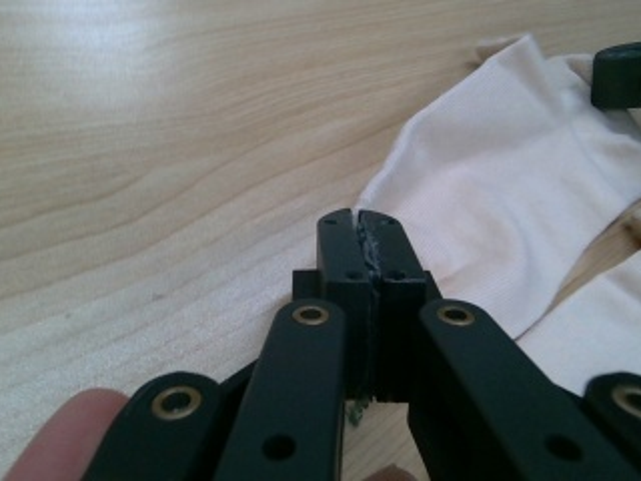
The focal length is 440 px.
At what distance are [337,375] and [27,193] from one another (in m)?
0.10

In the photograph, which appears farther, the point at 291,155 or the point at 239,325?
the point at 291,155

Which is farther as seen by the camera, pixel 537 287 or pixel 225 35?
pixel 225 35

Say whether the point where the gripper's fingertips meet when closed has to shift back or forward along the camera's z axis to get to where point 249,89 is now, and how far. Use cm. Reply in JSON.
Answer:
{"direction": "forward", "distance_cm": 3.5}

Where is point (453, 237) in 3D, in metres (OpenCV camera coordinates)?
(0.041, -0.001, 0.135)

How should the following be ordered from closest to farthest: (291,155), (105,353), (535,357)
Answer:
(105,353) → (535,357) → (291,155)

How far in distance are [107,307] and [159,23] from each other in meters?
0.11

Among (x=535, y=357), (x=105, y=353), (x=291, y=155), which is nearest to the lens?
(x=105, y=353)

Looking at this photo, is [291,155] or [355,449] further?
[291,155]

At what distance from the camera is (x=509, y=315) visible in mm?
121

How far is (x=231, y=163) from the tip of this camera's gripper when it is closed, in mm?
49

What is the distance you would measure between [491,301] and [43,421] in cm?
11.1

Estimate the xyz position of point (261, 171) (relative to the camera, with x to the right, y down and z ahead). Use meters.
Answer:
(-0.018, -0.021, 0.133)

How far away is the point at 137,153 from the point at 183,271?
0.129 ft

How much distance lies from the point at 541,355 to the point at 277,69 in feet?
0.41

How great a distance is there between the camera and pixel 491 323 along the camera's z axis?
0.237ft

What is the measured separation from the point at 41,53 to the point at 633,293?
0.21 metres

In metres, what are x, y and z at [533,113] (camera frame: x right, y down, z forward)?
(0.087, -0.052, 0.177)

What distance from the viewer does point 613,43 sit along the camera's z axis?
0.26 m

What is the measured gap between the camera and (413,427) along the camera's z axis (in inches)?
3.20

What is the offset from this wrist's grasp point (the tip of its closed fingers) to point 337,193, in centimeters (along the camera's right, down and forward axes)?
(-0.2, -2.2, 2.4)

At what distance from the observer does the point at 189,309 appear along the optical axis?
106mm

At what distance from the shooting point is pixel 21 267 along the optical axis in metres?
0.10

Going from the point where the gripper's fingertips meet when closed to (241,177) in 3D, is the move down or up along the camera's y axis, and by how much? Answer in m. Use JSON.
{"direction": "up", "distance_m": 0.026}

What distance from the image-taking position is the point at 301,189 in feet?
0.44

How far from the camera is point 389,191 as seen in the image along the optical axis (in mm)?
134

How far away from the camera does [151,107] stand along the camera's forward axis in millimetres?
132
